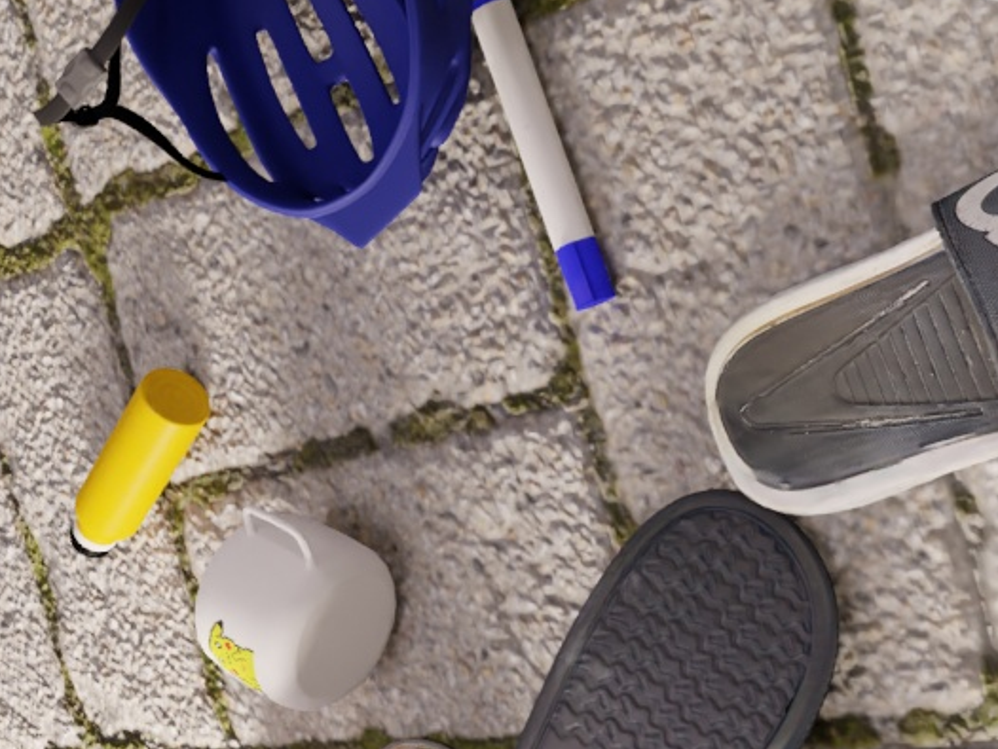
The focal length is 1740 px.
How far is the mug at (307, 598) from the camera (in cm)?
90.5
